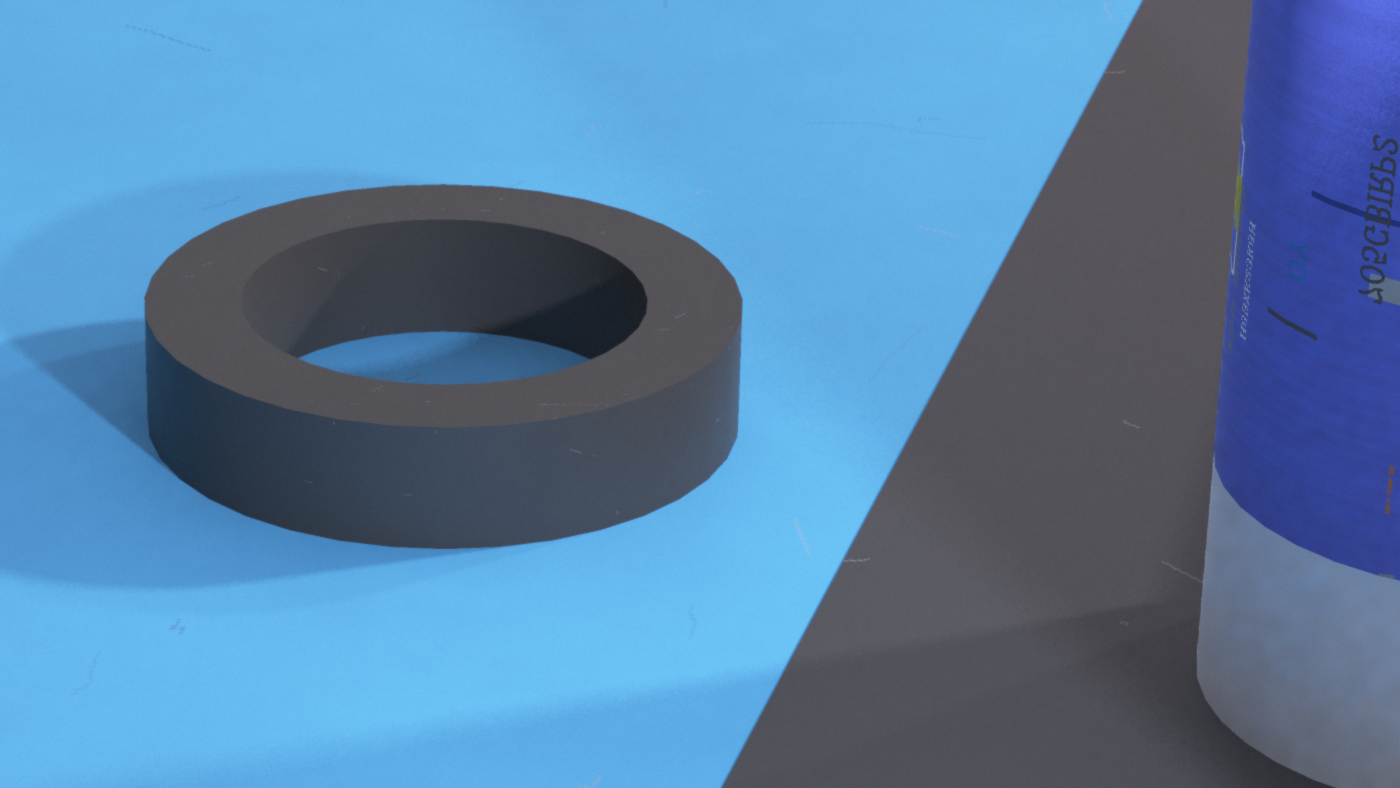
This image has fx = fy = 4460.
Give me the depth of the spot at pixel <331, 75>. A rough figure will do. 100 cm.
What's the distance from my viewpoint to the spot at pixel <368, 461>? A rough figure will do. 79 cm.
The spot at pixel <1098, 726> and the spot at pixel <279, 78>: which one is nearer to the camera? The spot at pixel <1098, 726>.
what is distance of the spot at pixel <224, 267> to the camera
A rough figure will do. 84 cm.
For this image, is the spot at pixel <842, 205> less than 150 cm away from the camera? Yes.
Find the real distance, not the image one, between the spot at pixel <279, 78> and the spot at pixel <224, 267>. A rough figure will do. 16 cm.
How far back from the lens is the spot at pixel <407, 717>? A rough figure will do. 74 cm.
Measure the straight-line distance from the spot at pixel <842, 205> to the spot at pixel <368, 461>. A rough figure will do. 19 cm.
